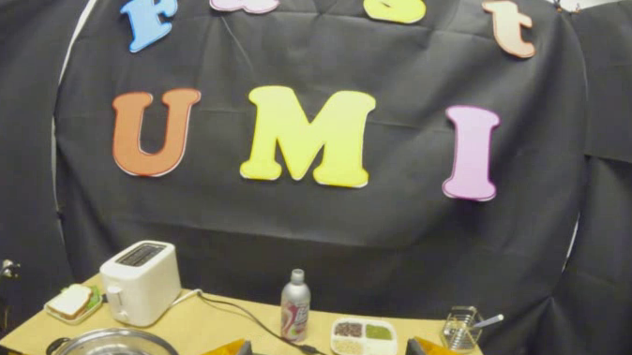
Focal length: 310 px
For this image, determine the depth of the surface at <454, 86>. 83.0 cm
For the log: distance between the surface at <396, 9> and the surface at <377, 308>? 112.3 cm
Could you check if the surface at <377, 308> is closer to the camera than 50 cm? nope
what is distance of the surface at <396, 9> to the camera 85.3 cm
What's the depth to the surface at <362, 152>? 84.9 cm
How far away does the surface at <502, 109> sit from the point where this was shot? 80.6 cm
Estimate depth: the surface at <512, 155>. 80.5 cm
